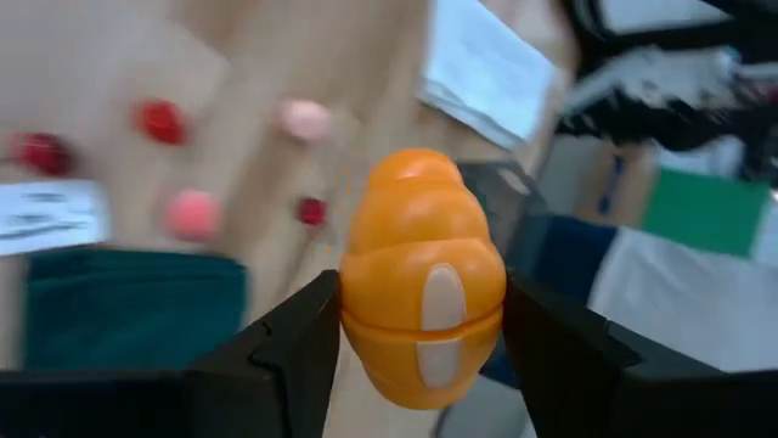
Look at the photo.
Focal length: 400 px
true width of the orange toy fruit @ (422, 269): 40 mm
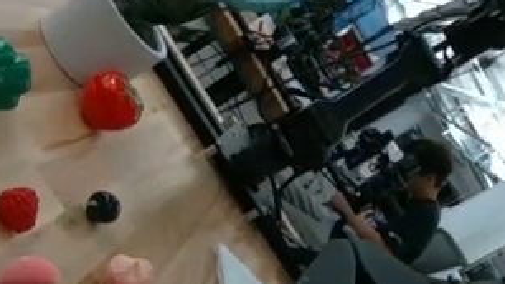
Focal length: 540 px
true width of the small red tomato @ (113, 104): 51 mm
